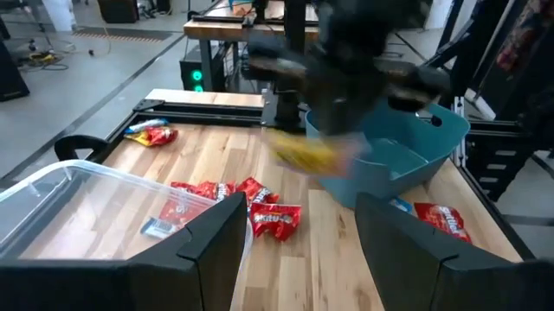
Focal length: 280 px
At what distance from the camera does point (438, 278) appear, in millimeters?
60mm
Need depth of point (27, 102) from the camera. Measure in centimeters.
259.8cm
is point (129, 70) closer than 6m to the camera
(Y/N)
Y
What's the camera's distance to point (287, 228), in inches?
16.9in
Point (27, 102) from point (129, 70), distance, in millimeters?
1032mm
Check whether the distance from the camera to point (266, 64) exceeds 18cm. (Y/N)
Y
